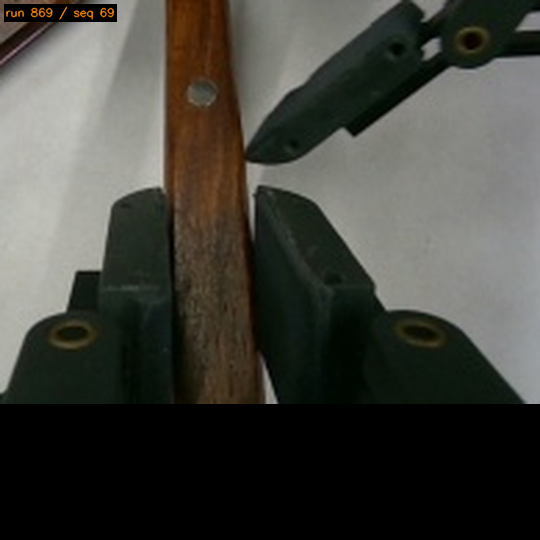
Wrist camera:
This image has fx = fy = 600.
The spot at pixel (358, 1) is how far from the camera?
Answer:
~6.7 inches
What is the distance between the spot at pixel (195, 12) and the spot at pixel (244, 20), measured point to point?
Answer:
~2.4 inches
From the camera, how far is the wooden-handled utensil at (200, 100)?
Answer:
~3.8 inches
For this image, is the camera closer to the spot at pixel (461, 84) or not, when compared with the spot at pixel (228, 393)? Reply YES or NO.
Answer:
NO
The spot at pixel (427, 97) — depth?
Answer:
~6.7 inches
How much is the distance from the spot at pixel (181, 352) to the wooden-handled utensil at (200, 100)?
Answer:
~1.6 inches
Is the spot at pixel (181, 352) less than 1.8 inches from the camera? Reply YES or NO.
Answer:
NO
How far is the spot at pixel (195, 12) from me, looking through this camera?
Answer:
~4.2 inches
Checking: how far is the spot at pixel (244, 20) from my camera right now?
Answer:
~6.5 inches
